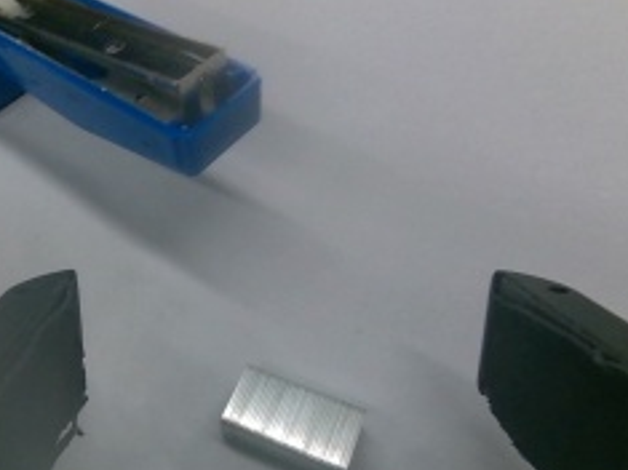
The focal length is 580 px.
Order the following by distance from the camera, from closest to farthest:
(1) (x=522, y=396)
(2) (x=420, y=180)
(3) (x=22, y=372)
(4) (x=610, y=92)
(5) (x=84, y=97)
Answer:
(3) (x=22, y=372), (1) (x=522, y=396), (5) (x=84, y=97), (2) (x=420, y=180), (4) (x=610, y=92)

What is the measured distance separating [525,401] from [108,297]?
0.085 meters

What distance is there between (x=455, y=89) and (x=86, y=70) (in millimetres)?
101

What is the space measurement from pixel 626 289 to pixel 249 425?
0.087m

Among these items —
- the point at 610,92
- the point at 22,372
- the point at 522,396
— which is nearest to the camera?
the point at 22,372

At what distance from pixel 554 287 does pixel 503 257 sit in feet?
0.157

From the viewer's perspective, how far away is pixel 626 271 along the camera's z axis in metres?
0.137

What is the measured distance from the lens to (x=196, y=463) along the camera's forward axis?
0.342ft

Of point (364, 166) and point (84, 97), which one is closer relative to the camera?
point (84, 97)

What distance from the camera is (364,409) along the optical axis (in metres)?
0.106

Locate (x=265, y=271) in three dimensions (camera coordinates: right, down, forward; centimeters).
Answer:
(-1.1, 0.8, 13.1)

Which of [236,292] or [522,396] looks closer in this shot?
[522,396]

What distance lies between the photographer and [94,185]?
0.472 feet

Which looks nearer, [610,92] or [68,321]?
[68,321]

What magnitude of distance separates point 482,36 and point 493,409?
0.122 meters

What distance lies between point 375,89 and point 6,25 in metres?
0.098

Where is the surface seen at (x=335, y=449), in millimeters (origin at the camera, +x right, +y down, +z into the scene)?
(4, 38, 101)

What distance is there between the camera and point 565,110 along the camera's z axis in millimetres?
168

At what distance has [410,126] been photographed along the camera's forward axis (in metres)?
0.162

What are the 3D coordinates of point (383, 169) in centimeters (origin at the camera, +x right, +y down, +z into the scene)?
(1.7, -1.6, 15.2)

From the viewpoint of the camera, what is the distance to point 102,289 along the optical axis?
0.411 ft

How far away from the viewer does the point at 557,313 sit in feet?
0.269

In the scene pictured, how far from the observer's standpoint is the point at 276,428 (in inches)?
4.01
